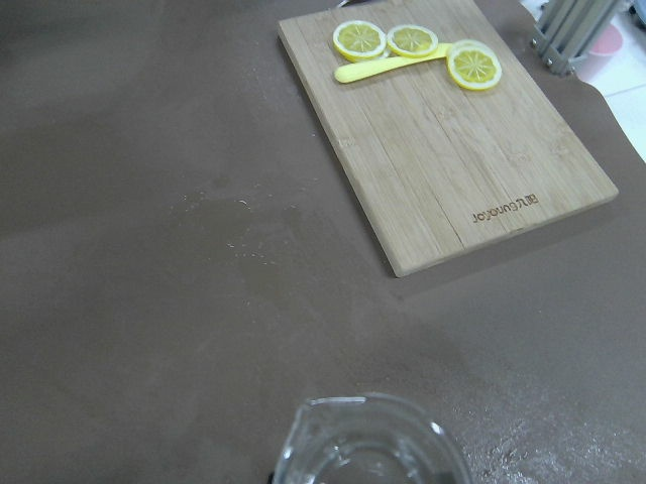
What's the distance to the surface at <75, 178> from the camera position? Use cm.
It's 44.3 cm away.

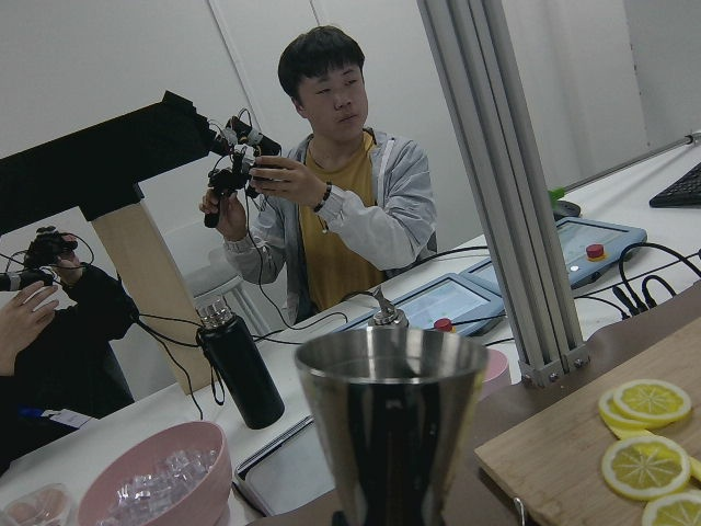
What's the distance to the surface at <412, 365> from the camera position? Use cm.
It's 14.2 cm away.

